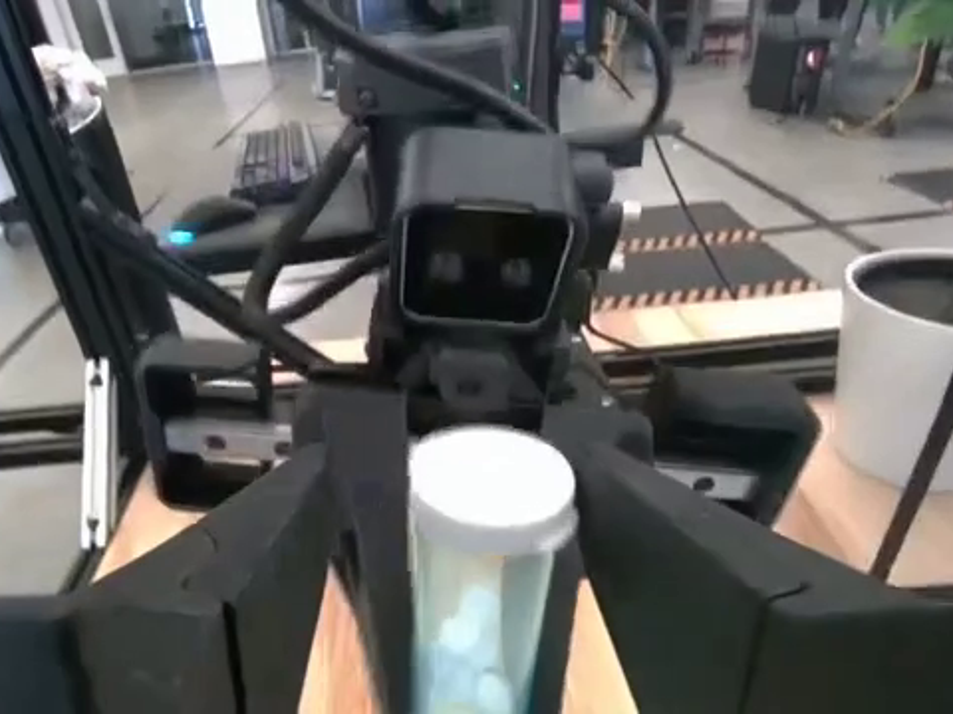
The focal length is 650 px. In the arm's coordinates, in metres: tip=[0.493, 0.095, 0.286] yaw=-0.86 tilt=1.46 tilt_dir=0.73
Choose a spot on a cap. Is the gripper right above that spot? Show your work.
Cap: at (491, 476)
Where the gripper would land: (458, 469)
Gap right in the image ≈ 0.005 m
Gap up in the image ≈ -0.007 m
Image right, in the arm's axes = (cos(yaw), sin(yaw)) = (cos(-0.86), sin(-0.86)) = (0.652, -0.758)
Image up, in the arm's axes = (-sin(yaw), cos(yaw)) = (0.758, 0.652)
Move = gap right × image right + gap up × image up = 0.005 × (0.652, -0.758) + (-0.007) × (0.758, 0.652) = (-0.002, -0.008) m
Target = tip + move = (0.493, 0.095) + (-0.002, -0.008) = (0.491, 0.087) m
Length of the move = √((-0.002)² + (-0.008)²) = 0.008 m
Lined up (within 0.02 m)? 0.008 < 0.02, so yes
